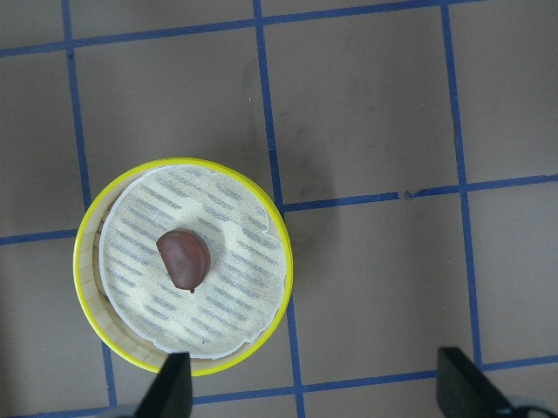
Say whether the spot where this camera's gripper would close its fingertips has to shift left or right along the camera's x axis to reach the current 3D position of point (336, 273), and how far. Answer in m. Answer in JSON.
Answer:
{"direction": "right", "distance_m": 0.056}

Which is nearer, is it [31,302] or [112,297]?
[112,297]

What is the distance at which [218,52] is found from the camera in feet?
1.677

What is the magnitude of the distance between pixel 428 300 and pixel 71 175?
490 millimetres

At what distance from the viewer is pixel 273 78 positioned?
51.3 centimetres

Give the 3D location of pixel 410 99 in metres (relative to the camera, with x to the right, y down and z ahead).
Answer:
(0.161, -0.136, 0.514)

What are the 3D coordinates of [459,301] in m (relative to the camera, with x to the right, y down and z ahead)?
(0.228, 0.125, 0.526)

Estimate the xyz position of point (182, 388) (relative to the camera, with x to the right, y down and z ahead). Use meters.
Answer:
(-0.034, 0.061, 0.133)

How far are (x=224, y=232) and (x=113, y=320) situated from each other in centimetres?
15.8

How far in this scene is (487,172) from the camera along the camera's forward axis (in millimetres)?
519

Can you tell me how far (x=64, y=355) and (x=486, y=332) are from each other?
55.4 cm

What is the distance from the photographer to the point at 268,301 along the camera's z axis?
444 millimetres

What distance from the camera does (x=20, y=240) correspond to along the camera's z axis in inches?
20.49

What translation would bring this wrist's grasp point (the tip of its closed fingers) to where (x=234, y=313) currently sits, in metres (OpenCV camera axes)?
(-0.066, 0.059, 0.289)

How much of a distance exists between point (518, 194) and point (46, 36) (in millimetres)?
638

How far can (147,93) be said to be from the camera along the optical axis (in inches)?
20.20

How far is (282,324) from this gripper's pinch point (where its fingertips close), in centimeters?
37.9

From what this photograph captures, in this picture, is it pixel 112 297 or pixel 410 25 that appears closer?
pixel 112 297

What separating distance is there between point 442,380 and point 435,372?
444mm

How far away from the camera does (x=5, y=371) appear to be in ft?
1.732

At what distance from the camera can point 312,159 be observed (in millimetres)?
517

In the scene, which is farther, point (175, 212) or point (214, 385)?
point (214, 385)

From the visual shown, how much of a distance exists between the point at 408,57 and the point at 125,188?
14.85 inches

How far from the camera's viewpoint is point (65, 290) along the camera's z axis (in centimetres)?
52.4

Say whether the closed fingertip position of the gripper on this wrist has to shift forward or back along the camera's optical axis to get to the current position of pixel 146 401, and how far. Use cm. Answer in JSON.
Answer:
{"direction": "back", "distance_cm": 4.7}
